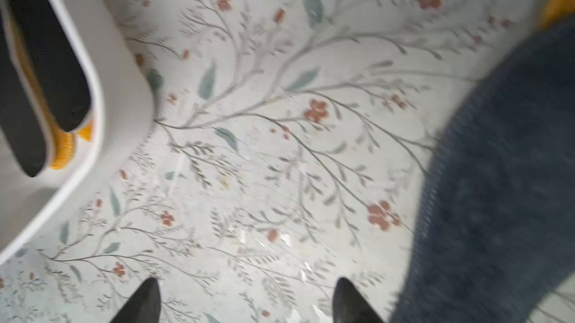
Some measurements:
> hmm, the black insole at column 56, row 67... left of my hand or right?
Left.
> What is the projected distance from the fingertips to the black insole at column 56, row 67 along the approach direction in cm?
Approximately 20.8 cm.
